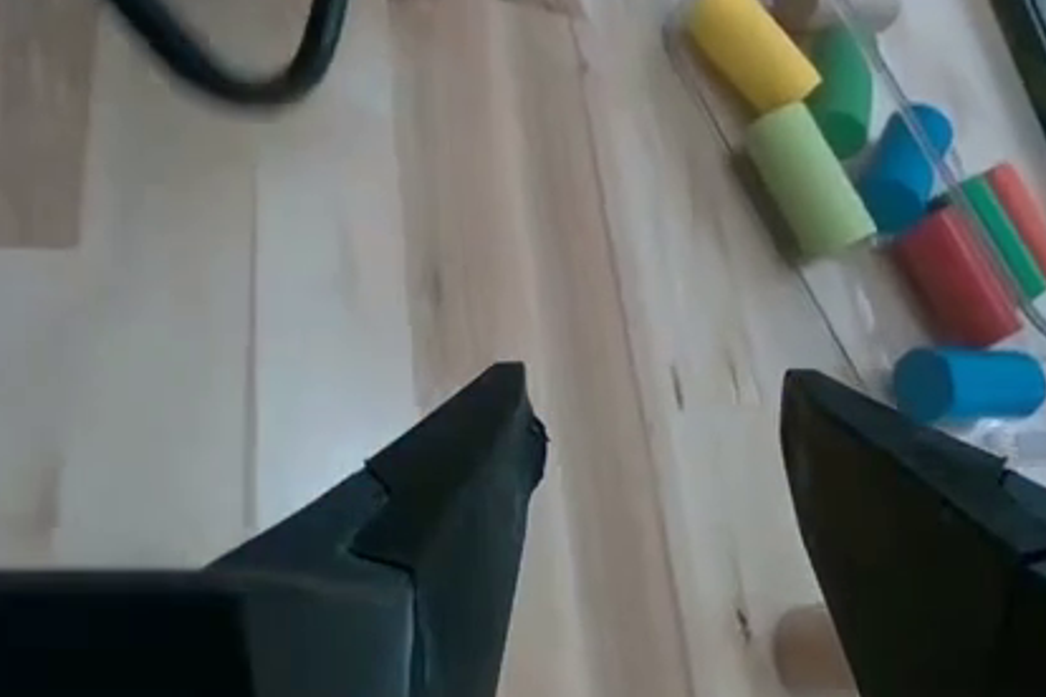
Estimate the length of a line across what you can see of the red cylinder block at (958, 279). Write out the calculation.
Actual size: about 3.2 cm
Edges: (920, 302), (986, 264)
Size in the image = sqrt((986 - 920)^2 + (302 - 264)^2) = 76 px
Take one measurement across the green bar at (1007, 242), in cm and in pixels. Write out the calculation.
Actual size: about 6.0 cm
Edges: (970, 178), (1037, 293)
Size in the image = sqrt((1037 - 970)^2 + (293 - 178)^2) = 133 px
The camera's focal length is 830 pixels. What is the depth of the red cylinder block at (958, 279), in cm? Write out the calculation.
Distance from the camera = focal length * actual size / size in the image = 830 * 3.2 / 76 = 34.9 cm
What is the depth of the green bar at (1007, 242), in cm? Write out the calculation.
Distance from the camera = focal length * actual size / size in the image = 830 * 6.0 / 133 = 37.4 cm
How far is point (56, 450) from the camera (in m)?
0.190
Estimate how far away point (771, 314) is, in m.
0.324
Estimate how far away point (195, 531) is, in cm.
19.8
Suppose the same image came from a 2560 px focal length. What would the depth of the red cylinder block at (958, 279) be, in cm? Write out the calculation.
Distance from the camera = focal length * actual size / size in the image = 2560 * 3.2 / 76 = 107.8 cm
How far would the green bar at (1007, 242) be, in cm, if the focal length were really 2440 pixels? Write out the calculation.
Distance from the camera = focal length * actual size / size in the image = 2440 * 6.0 / 133 = 110.1 cm
